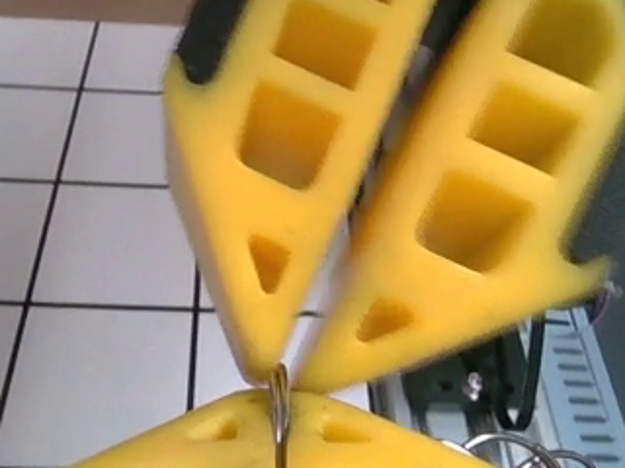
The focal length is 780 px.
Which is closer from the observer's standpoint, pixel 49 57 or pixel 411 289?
pixel 411 289

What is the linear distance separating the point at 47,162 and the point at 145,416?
0.206 metres

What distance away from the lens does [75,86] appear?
58.3 centimetres

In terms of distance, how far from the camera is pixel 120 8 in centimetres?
69.9

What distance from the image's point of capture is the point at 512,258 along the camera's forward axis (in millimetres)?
92

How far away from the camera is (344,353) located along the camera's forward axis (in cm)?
9.1

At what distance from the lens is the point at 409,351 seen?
0.306 ft

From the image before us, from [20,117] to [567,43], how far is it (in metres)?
0.524

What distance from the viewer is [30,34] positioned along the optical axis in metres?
0.619

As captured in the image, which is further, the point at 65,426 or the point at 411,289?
the point at 65,426

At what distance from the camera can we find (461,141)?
0.091m

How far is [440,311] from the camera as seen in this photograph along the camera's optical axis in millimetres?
91

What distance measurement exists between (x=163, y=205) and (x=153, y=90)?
122 millimetres

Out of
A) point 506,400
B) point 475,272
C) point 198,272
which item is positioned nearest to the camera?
point 475,272

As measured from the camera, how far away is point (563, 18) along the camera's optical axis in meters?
0.094

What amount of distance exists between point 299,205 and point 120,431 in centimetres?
35.2

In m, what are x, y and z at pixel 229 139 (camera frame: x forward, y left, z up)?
(0.089, 0.010, 0.011)

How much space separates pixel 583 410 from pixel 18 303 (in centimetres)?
32.9

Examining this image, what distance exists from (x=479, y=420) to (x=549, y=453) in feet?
0.127

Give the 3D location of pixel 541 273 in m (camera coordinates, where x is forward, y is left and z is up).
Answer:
(0.092, -0.026, -0.004)

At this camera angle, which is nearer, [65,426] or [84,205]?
[65,426]

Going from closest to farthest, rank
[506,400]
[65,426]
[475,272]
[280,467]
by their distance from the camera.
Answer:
[280,467]
[475,272]
[65,426]
[506,400]

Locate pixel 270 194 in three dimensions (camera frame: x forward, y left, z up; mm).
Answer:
(89, 5, 5)
